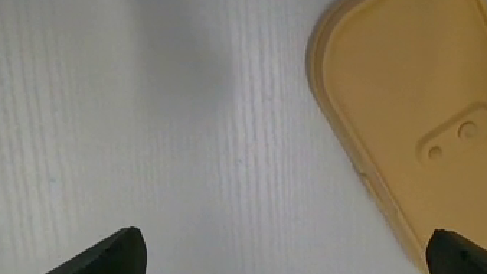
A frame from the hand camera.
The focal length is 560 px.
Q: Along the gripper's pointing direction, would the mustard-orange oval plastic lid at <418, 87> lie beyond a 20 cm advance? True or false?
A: false
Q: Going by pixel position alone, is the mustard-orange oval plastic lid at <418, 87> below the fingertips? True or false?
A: False.
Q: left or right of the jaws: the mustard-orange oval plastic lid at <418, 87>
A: Easy: right.
